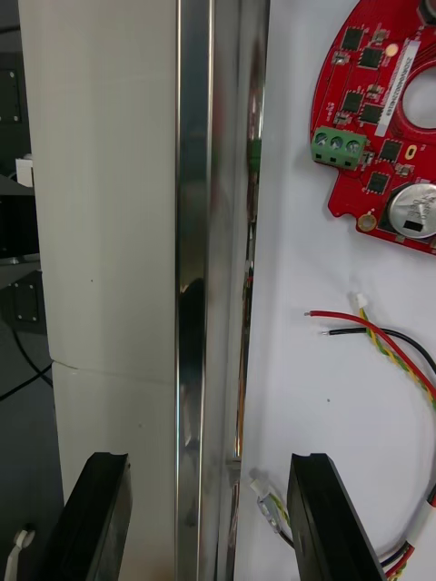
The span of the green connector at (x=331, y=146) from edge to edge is 1.2 centimeters.
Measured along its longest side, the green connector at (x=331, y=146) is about 1.7 centimeters.
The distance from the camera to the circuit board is 11.8 centimeters.
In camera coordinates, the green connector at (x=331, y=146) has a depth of 11.2 centimeters.
